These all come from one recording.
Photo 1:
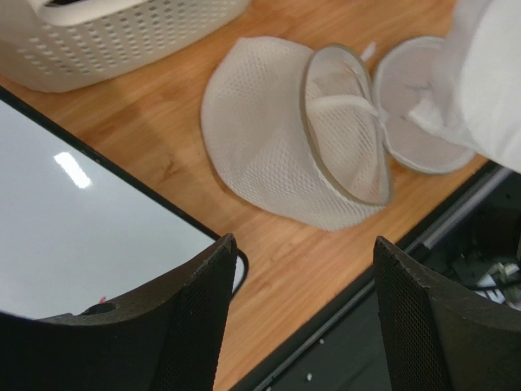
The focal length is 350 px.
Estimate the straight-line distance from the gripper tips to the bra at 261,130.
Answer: I estimate 15.9 cm.
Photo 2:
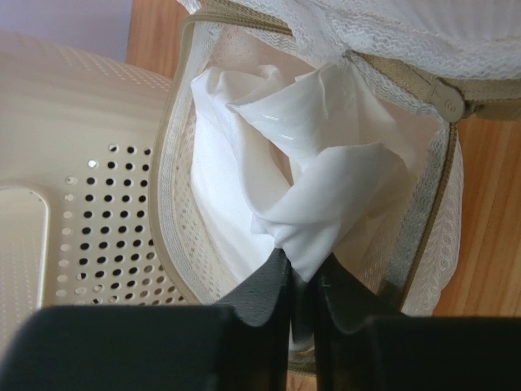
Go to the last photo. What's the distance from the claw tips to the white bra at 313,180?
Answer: My estimate: 5.5 cm.
